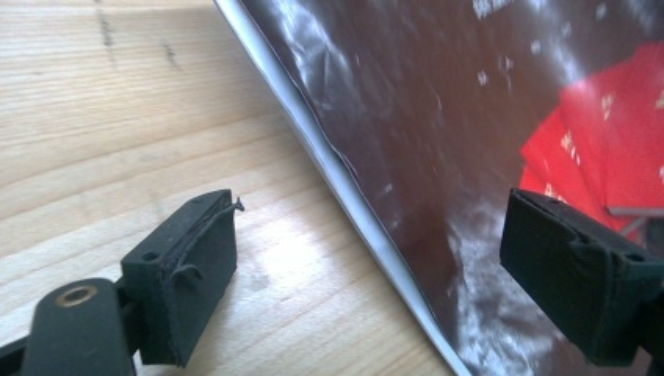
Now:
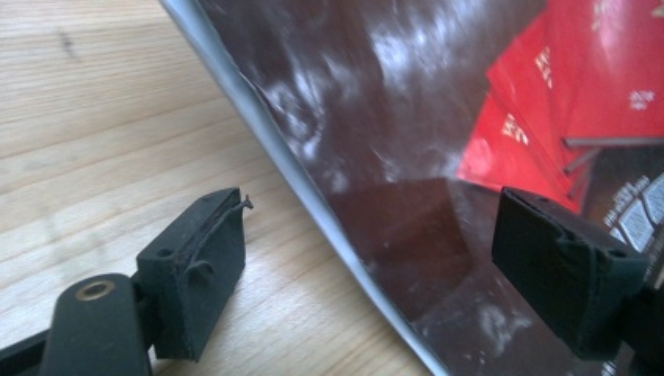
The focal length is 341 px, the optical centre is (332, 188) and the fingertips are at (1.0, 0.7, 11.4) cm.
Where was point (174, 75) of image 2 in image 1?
[257, 84]
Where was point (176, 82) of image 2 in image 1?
[258, 90]
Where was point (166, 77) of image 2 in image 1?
[250, 86]
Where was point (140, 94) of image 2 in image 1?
[229, 100]
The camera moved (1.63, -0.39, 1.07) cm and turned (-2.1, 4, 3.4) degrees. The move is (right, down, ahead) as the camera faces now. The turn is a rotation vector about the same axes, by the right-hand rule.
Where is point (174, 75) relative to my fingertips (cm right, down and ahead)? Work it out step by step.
Same point in image 1: (257, 84)
Lens distortion: small
With the camera's turn undone = (257, 84) rotated by (2.1, -4, -3.4) degrees = (224, 74)
Parallax in x = 224 - 174 = 50 px
Pixels from centre = 224 - 332 = -108 px
Depth = (focal length * move right - pixels from centre * move ahead) / parallax = (341 * 1.63 - (-108) * 1.07) / 50 = (555.83 - (-115.56)) / 50 = 671.39 / 50 = 13.4 cm
Right of the camera = (x - centre x) * depth / focal length = (174 - 332) * 13.4 / 341 = -6.2 cm
Down from the camera = (y - centre y) * depth / focal length = (75 - 188) * 13.4 / 341 = -4.4 cm
From the fingertips = (right, down, depth) - fingertips = (-6.2, -4.4, 13.4) - (1.0, 0.7, 11.4) = (-7.2, -5.1, 2.0) cm
Would closing now pinch that exact spot? no
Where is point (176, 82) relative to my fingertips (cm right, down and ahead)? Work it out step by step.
Same point in image 1: (258, 90)
Lens distortion: small
With the camera's turn undone = (258, 90) rotated by (2.1, -4, -3.4) degrees = (225, 80)
Parallax in x = 225 - 176 = 49 px
Pixels from centre = 225 - 332 = -107 px
Depth = (focal length * move right - pixels from centre * move ahead) / parallax = (341 * 1.63 - (-107) * 1.07) / 49 = (555.83 - (-114.49)) / 49 = 670.32 / 49 = 13.7 cm
Right of the camera = (x - centre x) * depth / focal length = (176 - 332) * 13.7 / 341 = -6.3 cm
Down from the camera = (y - centre y) * depth / focal length = (82 - 188) * 13.7 / 341 = -4.3 cm
From the fingertips = (right, down, depth) - fingertips = (-6.3, -4.3, 13.7) - (1.0, 0.7, 11.4) = (-7.3, -5.0, 2.3) cm
Would closing now pinch that exact spot? no
